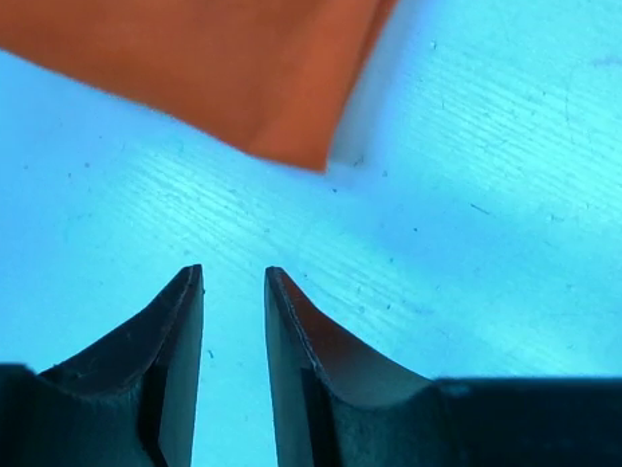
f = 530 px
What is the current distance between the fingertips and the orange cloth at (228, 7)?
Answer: Roughly 13.4 cm
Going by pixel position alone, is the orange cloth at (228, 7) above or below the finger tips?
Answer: Above
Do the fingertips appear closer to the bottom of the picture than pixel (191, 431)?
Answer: No
